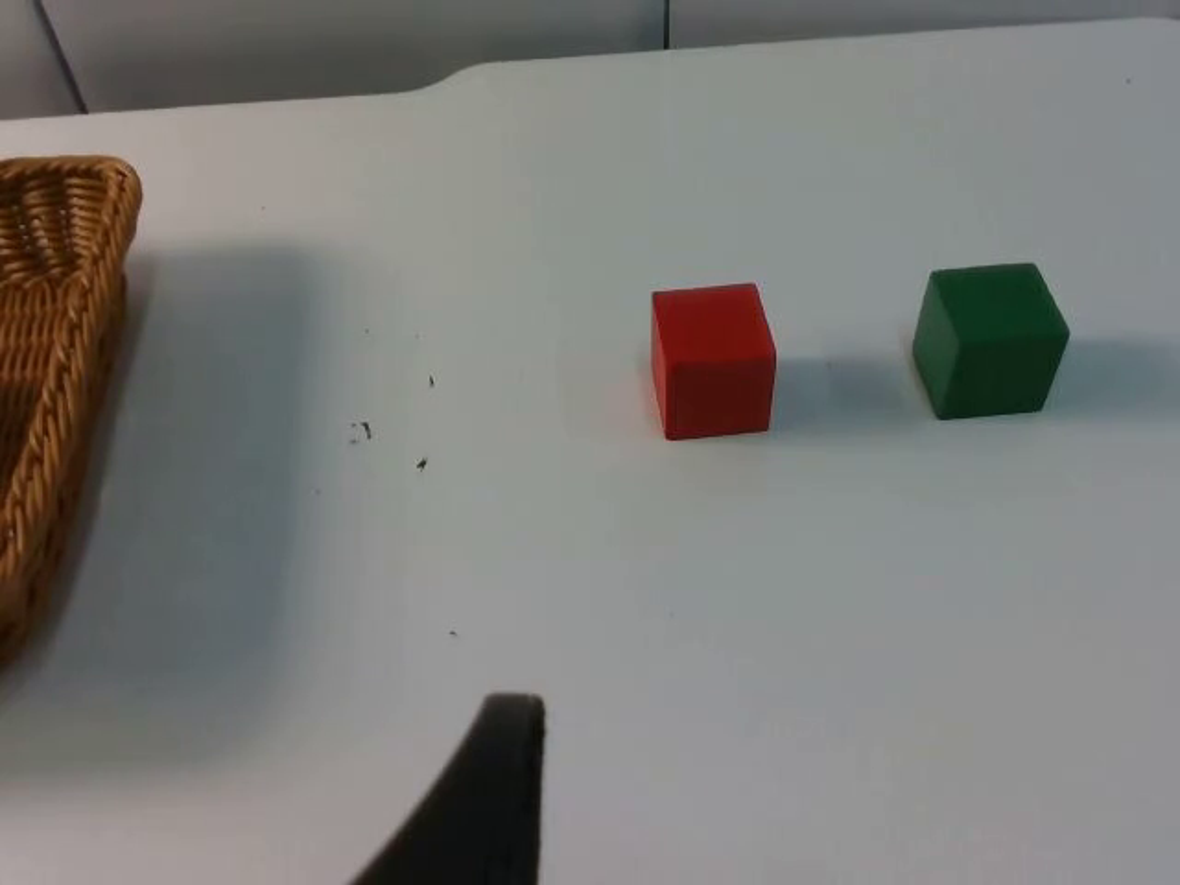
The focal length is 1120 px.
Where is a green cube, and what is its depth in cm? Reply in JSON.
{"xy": [991, 342], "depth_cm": 47.2}
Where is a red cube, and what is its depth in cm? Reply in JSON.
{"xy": [712, 360], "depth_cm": 47.3}
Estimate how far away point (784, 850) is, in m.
0.384
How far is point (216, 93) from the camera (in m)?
0.780
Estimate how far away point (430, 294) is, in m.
0.589
